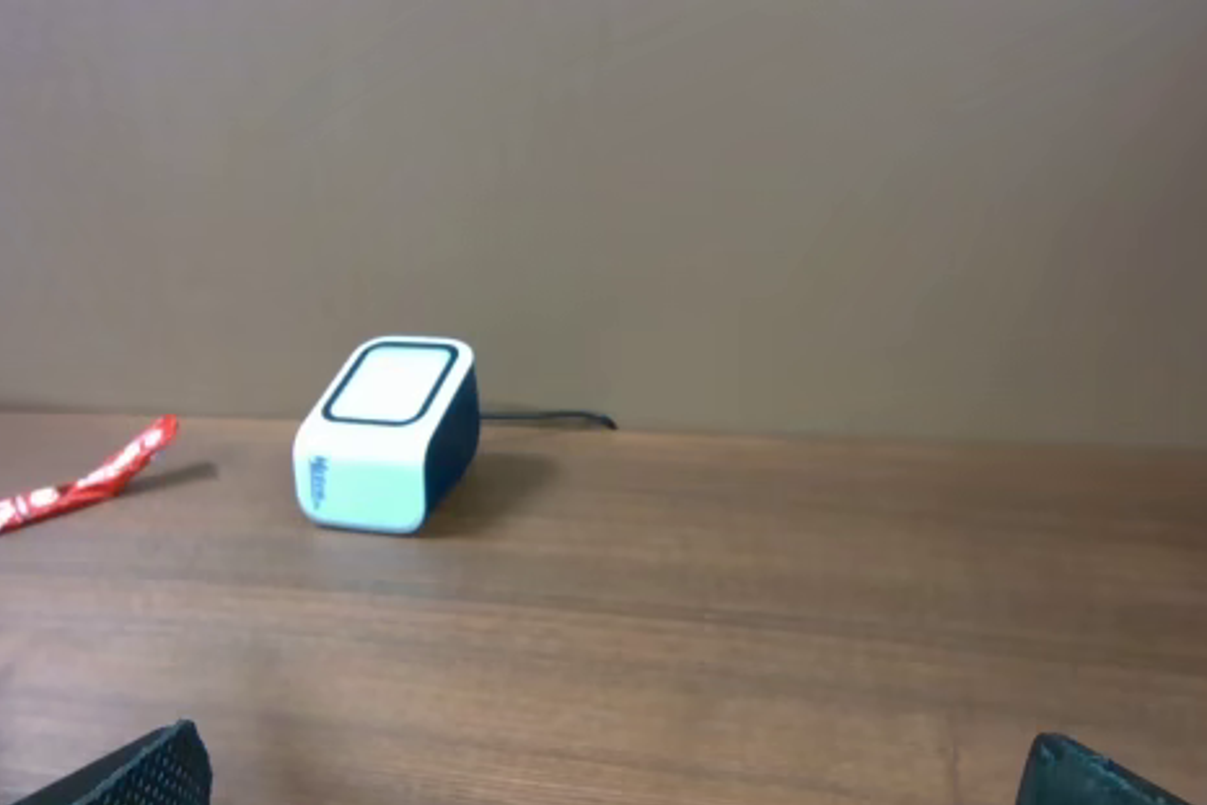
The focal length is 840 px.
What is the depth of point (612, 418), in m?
0.643
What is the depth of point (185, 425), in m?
0.690
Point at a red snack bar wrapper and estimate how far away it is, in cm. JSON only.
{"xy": [42, 503], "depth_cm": 56.0}
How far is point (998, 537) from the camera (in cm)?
48.1
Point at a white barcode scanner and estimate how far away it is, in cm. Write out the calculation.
Position in the image: (389, 430)
Opposite edges: (296, 434), (477, 434)
Size in the image = 477 − 296 = 181 px
Actual size ≈ 11.2 cm
Distance = focal length × actual size / size in the image = 840 × 11.2 / 181 = 52.0 cm
